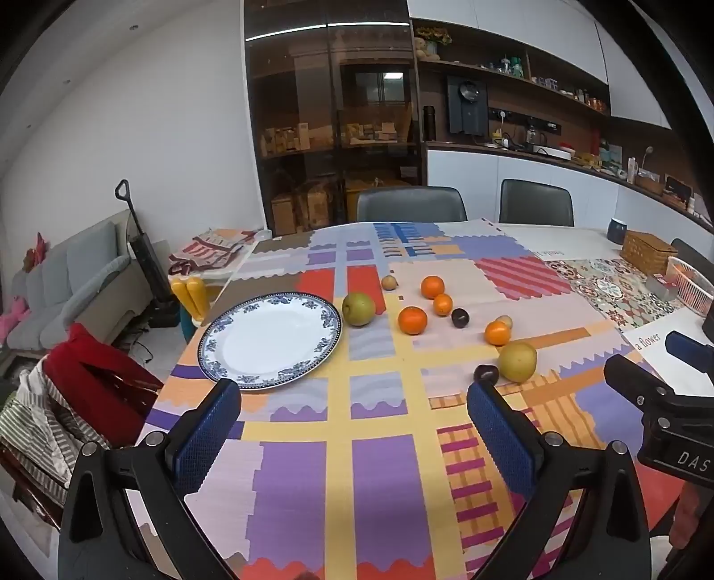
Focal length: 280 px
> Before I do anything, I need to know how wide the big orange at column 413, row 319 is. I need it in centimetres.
4.0 centimetres
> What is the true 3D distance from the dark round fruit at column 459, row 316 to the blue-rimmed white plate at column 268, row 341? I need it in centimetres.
27.3 centimetres
